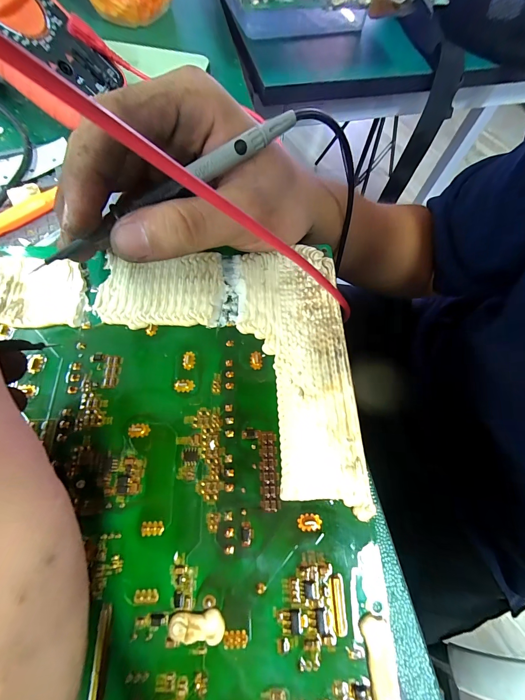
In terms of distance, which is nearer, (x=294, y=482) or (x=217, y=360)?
(x=294, y=482)

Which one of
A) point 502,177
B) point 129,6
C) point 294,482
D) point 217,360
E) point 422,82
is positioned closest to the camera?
point 294,482

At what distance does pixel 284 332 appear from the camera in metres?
0.139

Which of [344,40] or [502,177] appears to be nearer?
[502,177]

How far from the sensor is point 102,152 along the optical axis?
0.104m

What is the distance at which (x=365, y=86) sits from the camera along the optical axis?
1.140 ft

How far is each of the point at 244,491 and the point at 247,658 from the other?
1.98 inches

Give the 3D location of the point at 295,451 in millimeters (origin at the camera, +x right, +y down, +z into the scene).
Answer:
(13, 42, 119)

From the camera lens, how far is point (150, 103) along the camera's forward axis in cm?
10.6

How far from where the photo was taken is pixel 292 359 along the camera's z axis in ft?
0.441

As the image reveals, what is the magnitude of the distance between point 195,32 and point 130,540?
492mm

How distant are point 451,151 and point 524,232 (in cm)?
89.9

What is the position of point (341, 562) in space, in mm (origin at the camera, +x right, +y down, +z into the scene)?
(29, 78, 106)

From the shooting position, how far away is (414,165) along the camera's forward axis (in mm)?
433

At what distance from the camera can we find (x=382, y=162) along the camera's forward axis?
1382 mm

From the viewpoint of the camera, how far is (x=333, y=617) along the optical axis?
10.0 centimetres

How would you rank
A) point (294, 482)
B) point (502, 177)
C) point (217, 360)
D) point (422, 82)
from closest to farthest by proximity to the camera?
point (294, 482) → point (217, 360) → point (502, 177) → point (422, 82)

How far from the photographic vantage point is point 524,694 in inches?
10.25

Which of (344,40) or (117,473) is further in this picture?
(344,40)

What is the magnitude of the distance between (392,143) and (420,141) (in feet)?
3.622

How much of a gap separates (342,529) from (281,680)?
0.049m

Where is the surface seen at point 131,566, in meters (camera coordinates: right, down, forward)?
(-0.047, 0.078, 0.104)

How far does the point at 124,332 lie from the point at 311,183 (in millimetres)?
127
